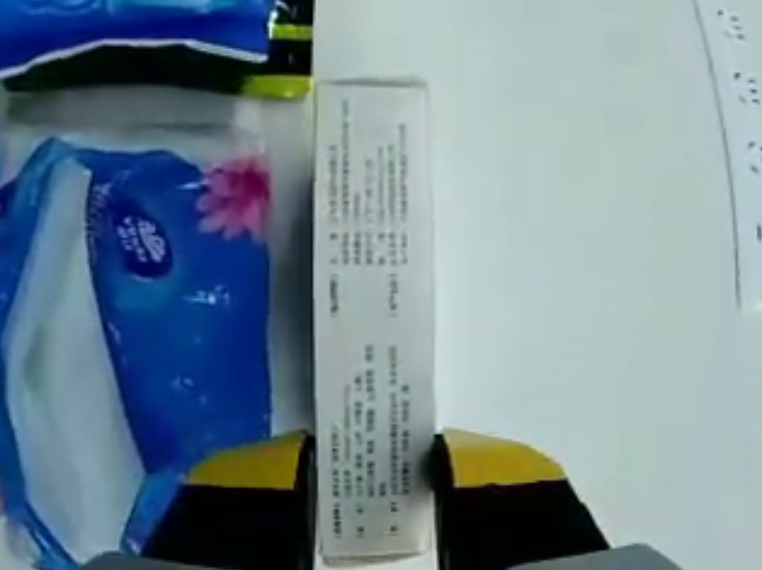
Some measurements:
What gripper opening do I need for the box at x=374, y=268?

2.7 centimeters.

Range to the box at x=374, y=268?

11.6 centimeters.

